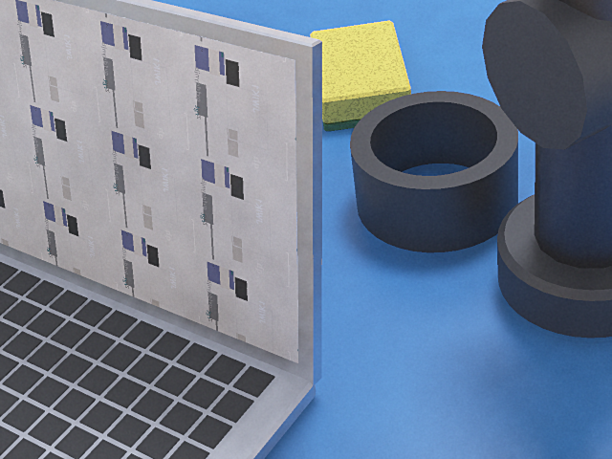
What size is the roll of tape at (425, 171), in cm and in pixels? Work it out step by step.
Physical size ≈ 9.7 cm
Endpoints: (353, 171), (517, 171)
Size in pixels = 517 - 353 = 164 px
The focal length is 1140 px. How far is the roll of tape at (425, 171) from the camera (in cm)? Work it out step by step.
Distance = focal length * physical size / size in pixels = 1140 * 9.7 / 164 = 67.4 cm
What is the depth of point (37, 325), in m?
0.648
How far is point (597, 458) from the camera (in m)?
0.550
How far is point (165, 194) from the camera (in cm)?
59.3
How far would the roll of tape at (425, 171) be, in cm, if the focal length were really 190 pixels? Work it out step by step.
Distance = focal length * physical size / size in pixels = 190 * 9.7 / 164 = 11.2 cm
